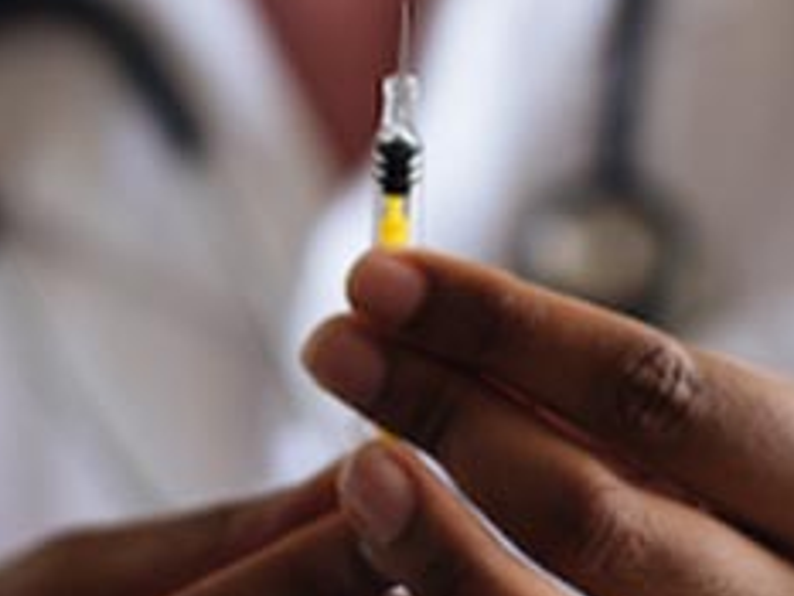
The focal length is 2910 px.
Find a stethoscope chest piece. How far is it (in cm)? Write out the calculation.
Pixel: (615, 250)
Edge pixels: (523, 219), (703, 277)
Span in pixels = √((703 − 523)² + (277 − 219)²) = 189 px
Real span ≈ 4.5 cm
Distance from the camera = focal length × real span / span in pixels = 2910 × 4.5 / 189 = 69.3 cm
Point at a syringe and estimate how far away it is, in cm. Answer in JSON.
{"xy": [397, 148], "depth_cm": 48.7}
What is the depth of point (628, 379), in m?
0.475
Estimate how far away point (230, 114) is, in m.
0.715
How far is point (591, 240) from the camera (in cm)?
68.9
